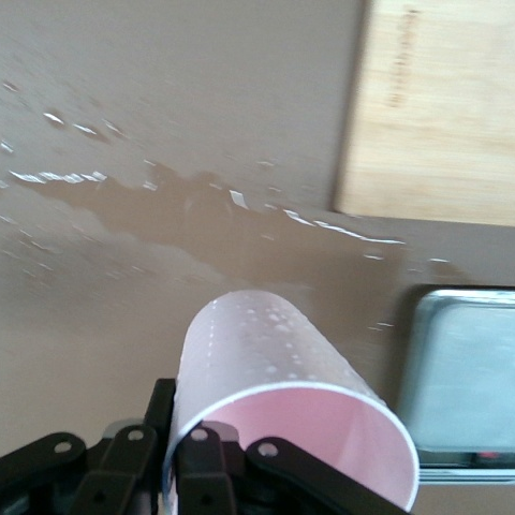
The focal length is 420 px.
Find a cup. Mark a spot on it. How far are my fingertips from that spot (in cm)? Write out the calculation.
Where the fingertips would meet: pixel (177, 419), depth ≈ 16.4 cm
Cup: pixel (261, 372), depth ≈ 11.6 cm
Forward = object depth - fingertip depth = 11.6 - 16.4 = -4.8 cm
Right of the fingertips ≈ 2.6 cm
Down from the fingertips ≈ -3.1 cm
Total distance = √(forward² + right² + down²) = √((-4.8)² + 2.6² + (-3.1)²) = 6.3 cm
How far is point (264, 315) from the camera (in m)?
0.158
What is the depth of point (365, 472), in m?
0.143
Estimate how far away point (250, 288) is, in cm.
36.8
